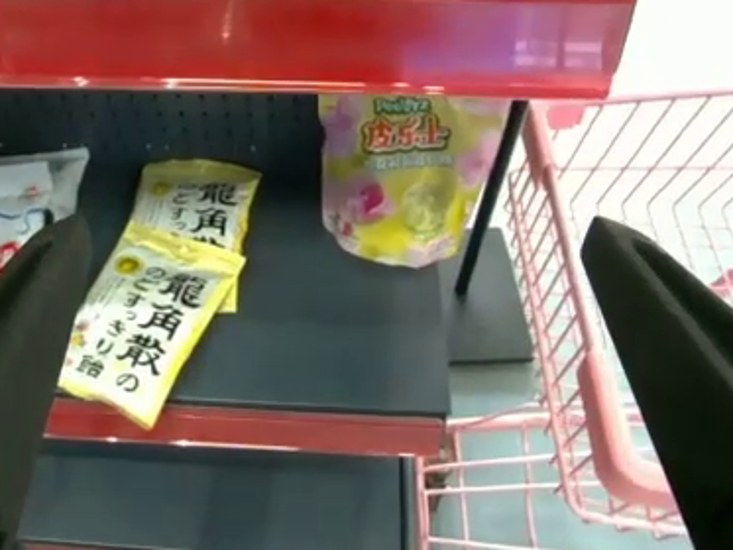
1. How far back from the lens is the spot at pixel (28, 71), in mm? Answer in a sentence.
The spot at pixel (28, 71) appears at a camera distance of 246 mm.
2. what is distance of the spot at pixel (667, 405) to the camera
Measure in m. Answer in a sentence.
In camera coordinates, the spot at pixel (667, 405) has a depth of 0.105 m.
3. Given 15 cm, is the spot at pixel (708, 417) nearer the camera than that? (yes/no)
yes
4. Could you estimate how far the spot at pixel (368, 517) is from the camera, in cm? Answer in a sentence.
The camera sees the spot at pixel (368, 517) at a depth of 91.6 cm.
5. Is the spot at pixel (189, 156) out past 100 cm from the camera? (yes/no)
no
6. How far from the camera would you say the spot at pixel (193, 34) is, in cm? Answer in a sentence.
The spot at pixel (193, 34) is at a depth of 24.4 cm.
